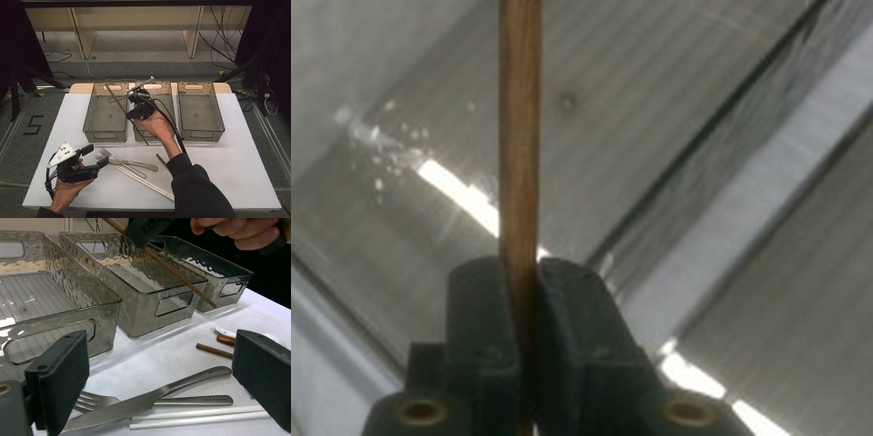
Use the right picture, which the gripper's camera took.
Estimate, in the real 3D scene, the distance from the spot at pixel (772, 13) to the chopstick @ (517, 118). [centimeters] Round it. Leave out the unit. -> 24
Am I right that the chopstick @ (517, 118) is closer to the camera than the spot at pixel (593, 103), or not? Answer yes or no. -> Yes
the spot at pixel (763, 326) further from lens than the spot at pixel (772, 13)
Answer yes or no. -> No
